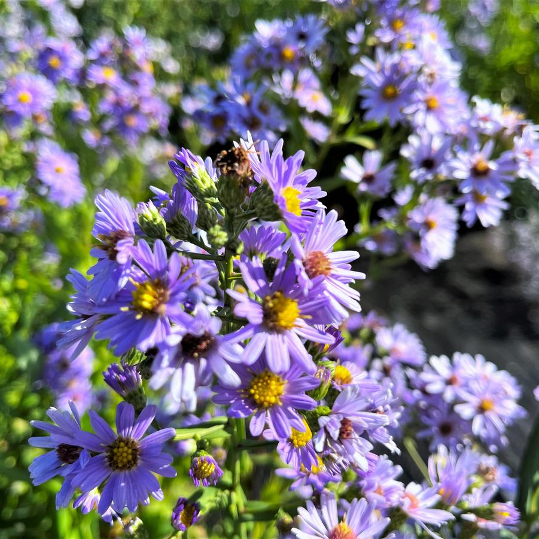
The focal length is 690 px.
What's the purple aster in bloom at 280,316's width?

2.9 centimetres

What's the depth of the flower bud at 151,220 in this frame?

16.0 centimetres

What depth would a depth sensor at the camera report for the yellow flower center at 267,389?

15.9 centimetres

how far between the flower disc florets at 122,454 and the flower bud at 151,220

5.6 centimetres

